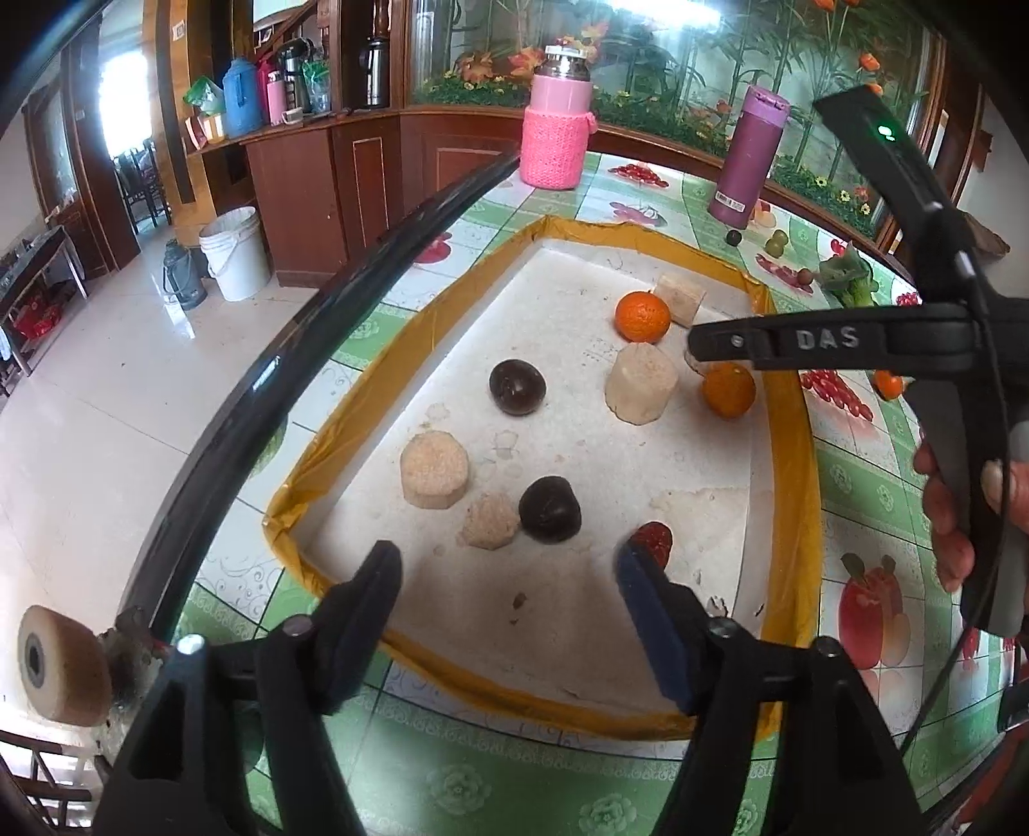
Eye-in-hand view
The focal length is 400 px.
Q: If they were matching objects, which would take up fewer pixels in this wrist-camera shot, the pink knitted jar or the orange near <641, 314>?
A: the pink knitted jar
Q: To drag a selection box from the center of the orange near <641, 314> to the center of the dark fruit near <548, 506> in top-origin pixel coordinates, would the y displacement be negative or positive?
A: positive
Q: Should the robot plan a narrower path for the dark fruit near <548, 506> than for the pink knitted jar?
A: yes
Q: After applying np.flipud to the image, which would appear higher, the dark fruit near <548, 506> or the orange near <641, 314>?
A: the dark fruit
